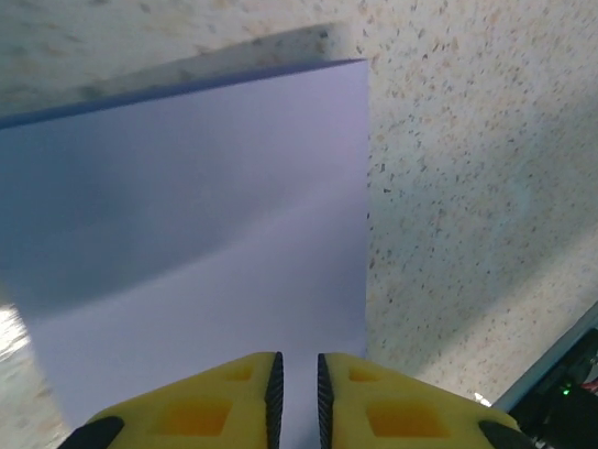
Q: Estimate the true distance between the spot at 191,115 and the spot at 587,365.
A: 51.7cm.
Q: which is nearer, the spot at 587,365 or the spot at 447,412
A: The spot at 447,412.
Q: how about the spot at 186,75, is it farther than 21cm from the camera
A: Nope.
